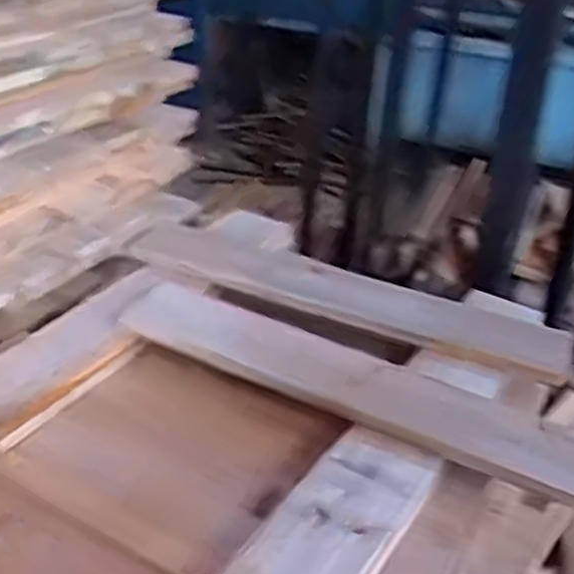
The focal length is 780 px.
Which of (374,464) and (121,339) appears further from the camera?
(121,339)

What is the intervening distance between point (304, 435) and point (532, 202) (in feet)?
4.97

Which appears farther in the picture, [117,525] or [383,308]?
[383,308]

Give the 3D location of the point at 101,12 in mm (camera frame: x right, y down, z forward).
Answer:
(-206, -305, 859)

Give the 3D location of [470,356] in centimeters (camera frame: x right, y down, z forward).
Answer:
(18.0, 6.9, 76.8)

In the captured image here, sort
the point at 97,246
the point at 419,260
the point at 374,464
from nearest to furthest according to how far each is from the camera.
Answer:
1. the point at 374,464
2. the point at 97,246
3. the point at 419,260

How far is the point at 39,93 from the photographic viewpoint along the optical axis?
0.79 m

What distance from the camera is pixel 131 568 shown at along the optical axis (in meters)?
0.59

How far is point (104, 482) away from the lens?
0.66m

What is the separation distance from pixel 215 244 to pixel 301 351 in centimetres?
22.1

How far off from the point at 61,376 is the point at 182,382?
0.388ft

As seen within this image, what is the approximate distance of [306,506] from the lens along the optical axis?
61.0 cm

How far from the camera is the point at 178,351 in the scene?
0.78 meters

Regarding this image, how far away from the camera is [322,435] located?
718 mm

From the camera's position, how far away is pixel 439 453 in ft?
2.18

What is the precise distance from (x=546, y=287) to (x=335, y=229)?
2.734 ft

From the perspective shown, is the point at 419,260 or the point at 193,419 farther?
the point at 419,260

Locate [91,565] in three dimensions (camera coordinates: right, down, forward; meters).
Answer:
(-0.147, 0.209, 0.589)

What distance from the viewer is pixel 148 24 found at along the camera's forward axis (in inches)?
35.50

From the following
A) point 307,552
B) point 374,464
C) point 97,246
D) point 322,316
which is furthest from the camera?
point 97,246

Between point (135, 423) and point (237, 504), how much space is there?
0.431 ft

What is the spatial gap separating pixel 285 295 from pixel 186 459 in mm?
230

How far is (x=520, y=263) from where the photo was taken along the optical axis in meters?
1.90
